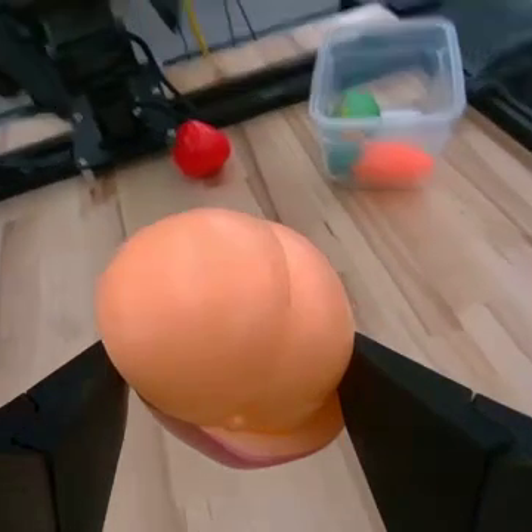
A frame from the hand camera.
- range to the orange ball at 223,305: 7.8 cm
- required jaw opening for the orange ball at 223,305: 4.8 cm
